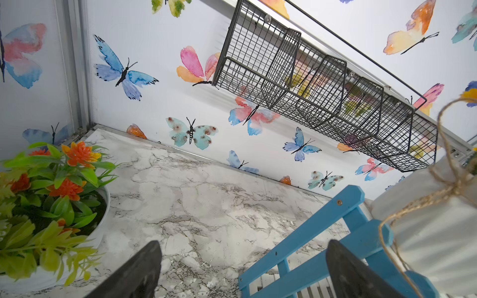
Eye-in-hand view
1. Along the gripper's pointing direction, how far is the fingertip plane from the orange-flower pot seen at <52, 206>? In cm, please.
7.7
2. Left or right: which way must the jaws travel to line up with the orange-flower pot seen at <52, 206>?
left
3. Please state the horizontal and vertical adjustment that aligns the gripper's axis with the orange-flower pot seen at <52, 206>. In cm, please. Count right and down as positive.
[-20.7, 4.5]
